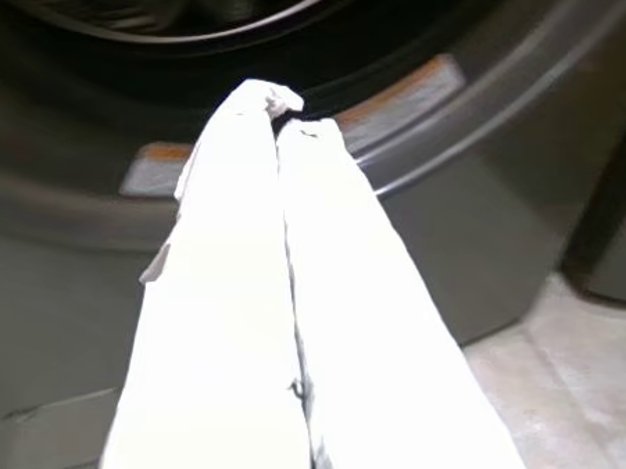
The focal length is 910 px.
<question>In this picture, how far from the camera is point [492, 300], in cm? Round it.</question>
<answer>Approximately 86 cm.</answer>
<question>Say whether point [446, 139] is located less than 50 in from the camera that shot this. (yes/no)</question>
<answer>yes</answer>
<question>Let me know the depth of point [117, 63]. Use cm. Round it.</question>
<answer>55 cm, roughly.</answer>
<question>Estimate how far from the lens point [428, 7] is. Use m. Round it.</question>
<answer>Point [428, 7] sits about 0.62 m away.</answer>
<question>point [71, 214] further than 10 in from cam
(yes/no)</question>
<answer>yes</answer>
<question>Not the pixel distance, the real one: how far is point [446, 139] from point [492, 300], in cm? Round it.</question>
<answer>approx 25 cm</answer>
